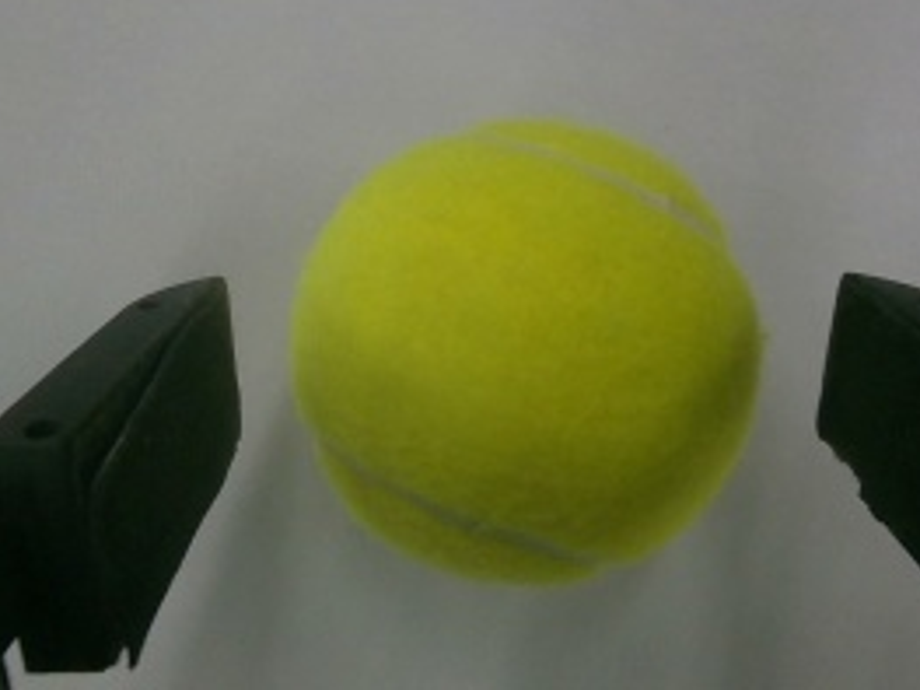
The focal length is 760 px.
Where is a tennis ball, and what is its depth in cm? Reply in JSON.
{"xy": [522, 330], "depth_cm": 8.5}
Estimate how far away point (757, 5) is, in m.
0.174
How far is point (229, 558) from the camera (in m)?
0.132
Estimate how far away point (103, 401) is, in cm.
6.8
